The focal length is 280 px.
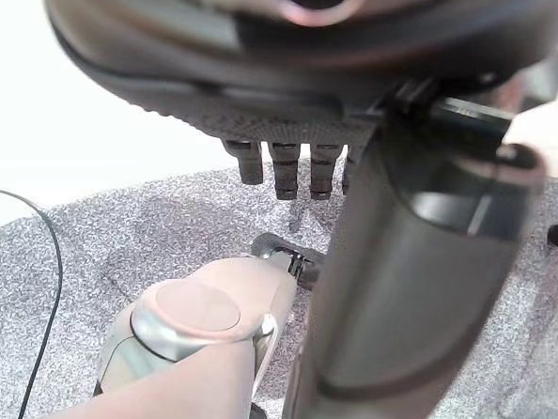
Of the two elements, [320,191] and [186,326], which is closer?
[186,326]

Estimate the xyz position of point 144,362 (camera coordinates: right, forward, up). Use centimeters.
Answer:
(-7.8, 16.9, -8.9)

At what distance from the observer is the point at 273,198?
1.688 feet

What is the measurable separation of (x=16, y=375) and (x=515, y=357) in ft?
3.03

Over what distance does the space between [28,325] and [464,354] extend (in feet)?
2.20

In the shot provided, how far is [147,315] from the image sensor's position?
161 millimetres

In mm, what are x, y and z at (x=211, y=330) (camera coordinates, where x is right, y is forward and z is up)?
(-38, 161, -68)

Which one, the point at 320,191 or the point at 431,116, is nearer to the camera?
the point at 431,116

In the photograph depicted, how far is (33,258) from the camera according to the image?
0.51 m

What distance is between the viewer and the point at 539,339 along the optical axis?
525mm

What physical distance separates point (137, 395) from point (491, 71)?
15.9 cm

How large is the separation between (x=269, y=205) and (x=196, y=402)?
0.40 metres

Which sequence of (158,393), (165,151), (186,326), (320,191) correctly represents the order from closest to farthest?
(158,393) < (186,326) < (320,191) < (165,151)

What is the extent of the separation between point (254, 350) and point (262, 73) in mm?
178

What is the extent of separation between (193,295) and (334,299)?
0.453 ft

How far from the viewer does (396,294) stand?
0.06m

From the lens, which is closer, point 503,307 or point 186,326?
point 186,326

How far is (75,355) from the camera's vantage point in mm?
514

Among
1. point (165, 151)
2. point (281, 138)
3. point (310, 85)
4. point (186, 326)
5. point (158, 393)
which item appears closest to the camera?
point (310, 85)

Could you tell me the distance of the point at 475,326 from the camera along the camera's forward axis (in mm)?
60

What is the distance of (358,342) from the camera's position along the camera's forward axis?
0.07 m

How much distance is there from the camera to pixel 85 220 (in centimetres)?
51.4

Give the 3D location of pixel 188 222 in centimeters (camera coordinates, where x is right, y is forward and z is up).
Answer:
(-16.0, 51.7, -2.3)
